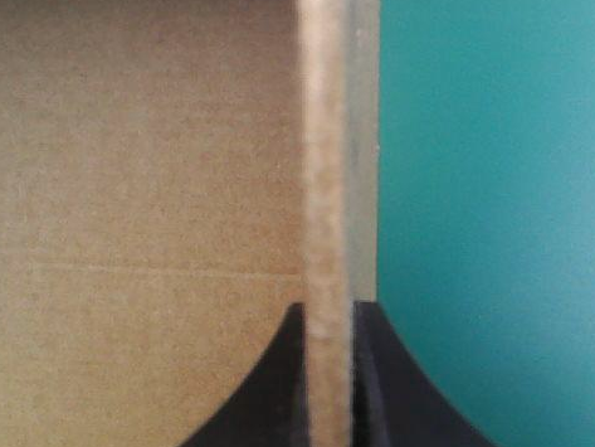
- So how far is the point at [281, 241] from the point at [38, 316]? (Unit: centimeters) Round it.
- 8 centimetres
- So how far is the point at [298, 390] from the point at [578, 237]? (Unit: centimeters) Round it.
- 36 centimetres
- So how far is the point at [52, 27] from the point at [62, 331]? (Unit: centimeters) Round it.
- 9 centimetres
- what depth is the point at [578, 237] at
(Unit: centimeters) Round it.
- 40 centimetres
